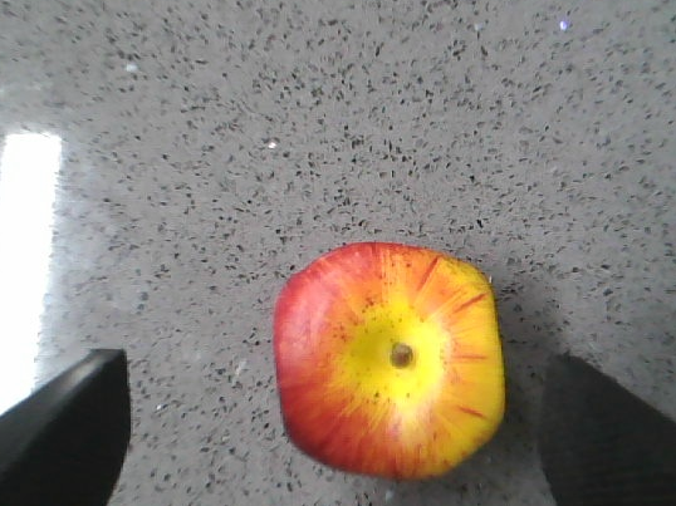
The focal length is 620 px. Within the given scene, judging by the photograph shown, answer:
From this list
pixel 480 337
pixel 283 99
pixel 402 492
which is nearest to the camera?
pixel 480 337

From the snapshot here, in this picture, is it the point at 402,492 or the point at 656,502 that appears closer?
the point at 656,502

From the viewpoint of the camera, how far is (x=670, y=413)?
8.56 inches

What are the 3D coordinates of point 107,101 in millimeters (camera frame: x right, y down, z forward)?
(-87, -58, 236)

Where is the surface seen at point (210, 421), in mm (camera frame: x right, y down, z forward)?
(-44, 59, 218)

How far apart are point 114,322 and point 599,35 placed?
21.0 cm

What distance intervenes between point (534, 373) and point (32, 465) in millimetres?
177

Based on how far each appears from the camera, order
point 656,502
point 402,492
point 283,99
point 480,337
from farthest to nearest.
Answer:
point 283,99
point 402,492
point 480,337
point 656,502

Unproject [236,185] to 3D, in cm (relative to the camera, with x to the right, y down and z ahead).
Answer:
(-3.8, -2.5, 23.1)

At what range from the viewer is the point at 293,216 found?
22.9 cm

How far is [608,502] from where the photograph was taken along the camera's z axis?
3.44 inches

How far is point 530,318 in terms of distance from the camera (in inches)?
8.76

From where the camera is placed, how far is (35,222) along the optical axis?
0.230 m

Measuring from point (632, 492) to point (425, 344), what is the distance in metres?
0.080

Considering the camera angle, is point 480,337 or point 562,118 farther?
point 562,118

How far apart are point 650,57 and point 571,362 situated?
0.176 meters

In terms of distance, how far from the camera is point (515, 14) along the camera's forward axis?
23.9 cm

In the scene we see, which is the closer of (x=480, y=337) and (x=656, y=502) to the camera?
(x=656, y=502)

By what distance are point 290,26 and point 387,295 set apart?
0.130 m

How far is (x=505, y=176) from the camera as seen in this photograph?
0.230 meters

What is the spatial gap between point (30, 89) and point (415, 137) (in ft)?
0.482

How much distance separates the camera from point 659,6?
0.238 m

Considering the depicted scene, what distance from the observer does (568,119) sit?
23.3 centimetres
